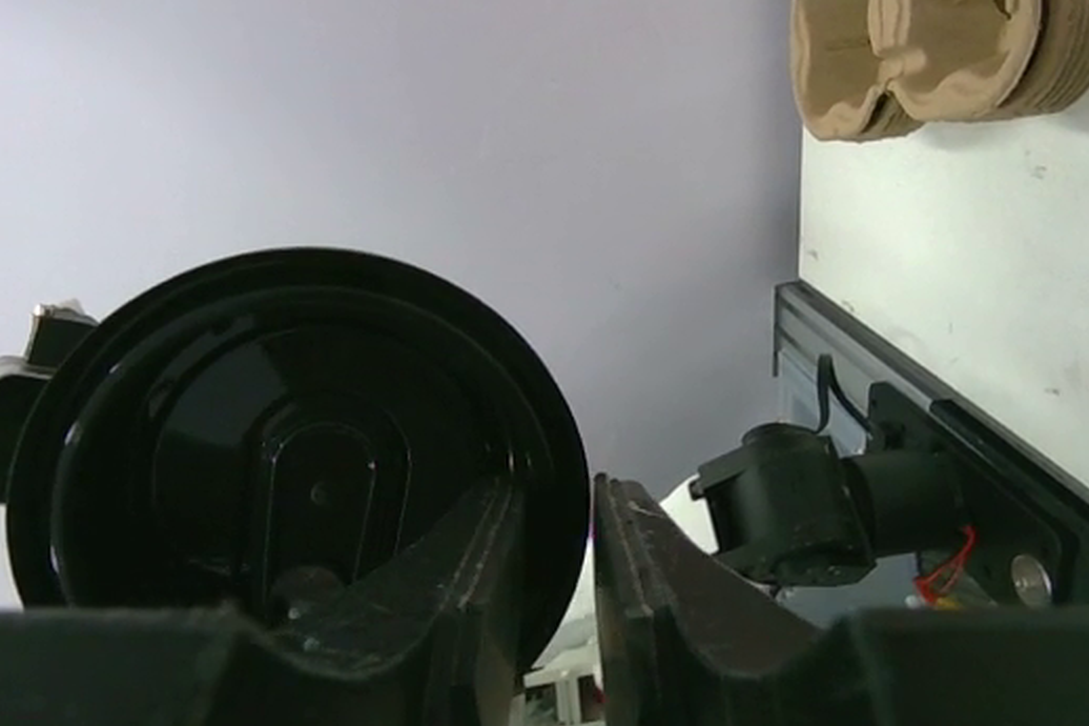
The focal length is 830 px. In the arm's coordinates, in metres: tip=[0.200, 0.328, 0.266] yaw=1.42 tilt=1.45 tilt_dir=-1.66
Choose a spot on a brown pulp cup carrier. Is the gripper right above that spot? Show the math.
Brown pulp cup carrier: at (976, 7)
Spot straight below the gripper: (547, 450)
Gap right in the image ≈ -0.238 m (measured in the arm's xy plane; from this camera angle, the point appears right of the landing spot)
Gap up in the image ≈ -0.067 m (measured in the arm's xy plane; from this camera angle, the point appears above the landing spot)
Image right, in the arm's axes = (cos(yaw), sin(yaw)) = (cos(1.42), sin(1.42)) = (0.150, 0.989)
Image up, in the arm's axes = (-sin(yaw), cos(yaw)) = (-0.989, 0.150)
Move = gap right · image right + gap up · image up = -0.238 · (0.150, 0.989) + (-0.067) · (-0.989, 0.150) = (0.031, -0.245) m
Target = tip + move = (0.200, 0.328) + (0.031, -0.245) = (0.231, 0.083) m
Distance to move = √(0.031² + (-0.245)²) = 0.247 m
Lined up (within 0.02 m)? 0.247 ≥ 0.02, so no
